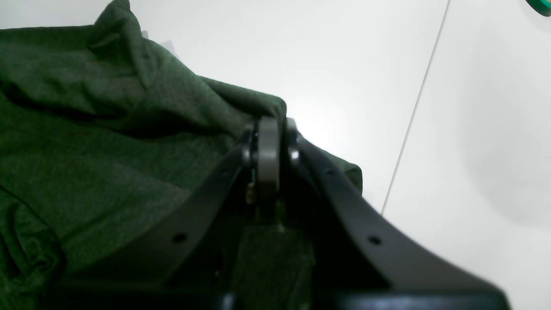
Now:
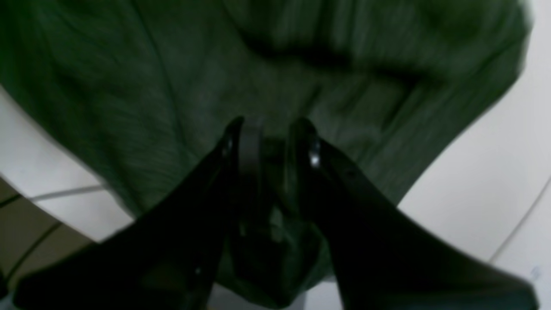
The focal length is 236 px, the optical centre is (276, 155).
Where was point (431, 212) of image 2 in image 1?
out of view
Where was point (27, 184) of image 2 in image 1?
out of view
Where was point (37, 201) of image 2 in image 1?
out of view
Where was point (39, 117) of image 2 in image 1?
out of view
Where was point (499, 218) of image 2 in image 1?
out of view
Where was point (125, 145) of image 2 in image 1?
out of view
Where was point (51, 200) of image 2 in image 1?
out of view
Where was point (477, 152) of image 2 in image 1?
out of view
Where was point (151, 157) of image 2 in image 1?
out of view
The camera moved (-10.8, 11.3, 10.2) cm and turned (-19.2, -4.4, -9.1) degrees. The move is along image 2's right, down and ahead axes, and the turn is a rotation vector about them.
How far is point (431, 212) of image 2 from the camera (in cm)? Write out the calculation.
Same point in image 1: out of view, so can't triangulate
Depth by eye ≈ 12.6 cm
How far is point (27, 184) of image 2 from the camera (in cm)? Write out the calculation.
Same point in image 1: out of view, so can't triangulate
Depth by eye ≈ 15.0 cm
